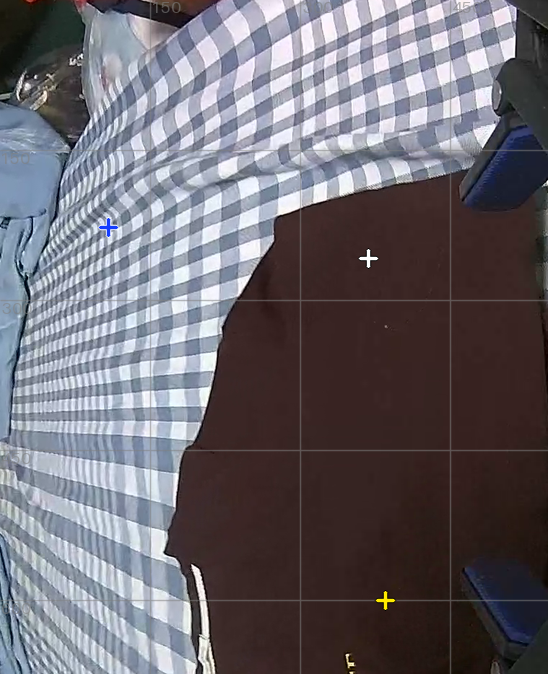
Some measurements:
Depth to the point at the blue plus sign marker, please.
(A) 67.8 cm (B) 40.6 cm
A
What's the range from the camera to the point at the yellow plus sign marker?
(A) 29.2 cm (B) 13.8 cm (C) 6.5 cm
A
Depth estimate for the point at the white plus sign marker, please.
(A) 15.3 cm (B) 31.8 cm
B
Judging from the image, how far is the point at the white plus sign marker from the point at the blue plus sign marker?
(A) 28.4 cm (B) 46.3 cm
B
